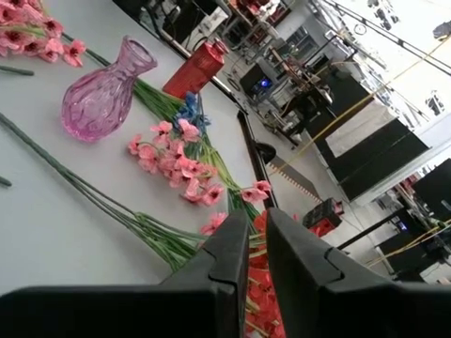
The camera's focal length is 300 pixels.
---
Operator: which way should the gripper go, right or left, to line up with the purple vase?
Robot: left
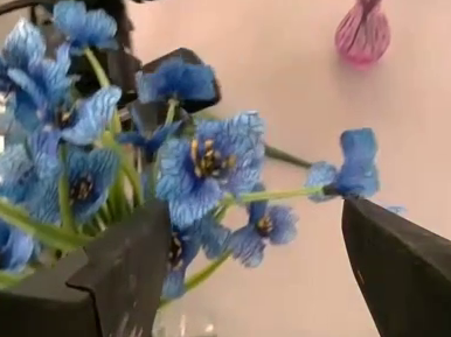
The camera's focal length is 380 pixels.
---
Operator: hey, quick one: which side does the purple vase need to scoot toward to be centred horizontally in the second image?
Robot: left
